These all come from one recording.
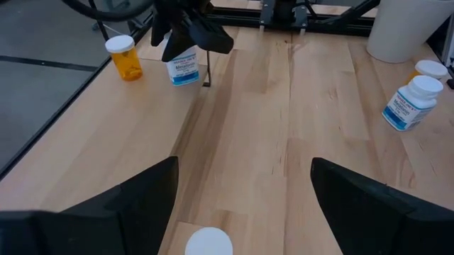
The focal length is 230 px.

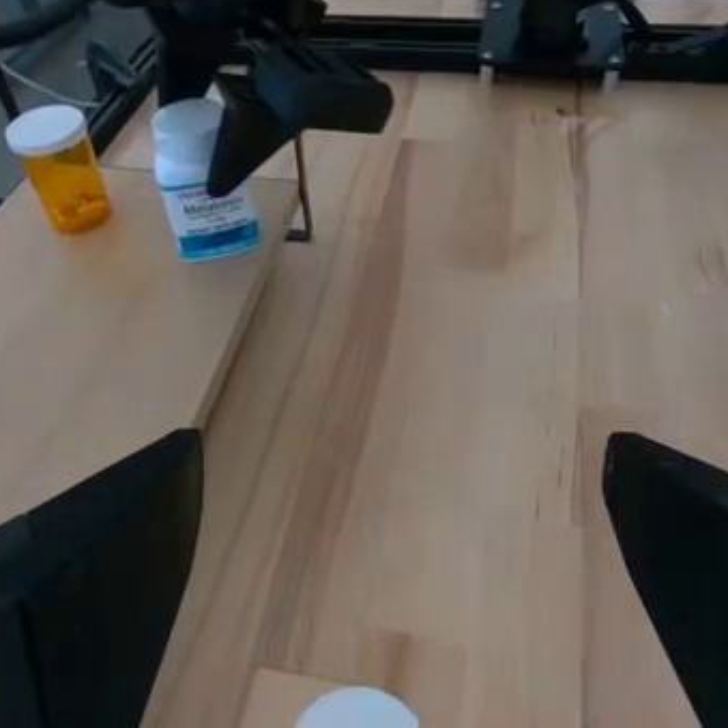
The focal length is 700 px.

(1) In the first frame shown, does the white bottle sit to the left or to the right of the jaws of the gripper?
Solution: Right.
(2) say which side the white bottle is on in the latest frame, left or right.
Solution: Left.
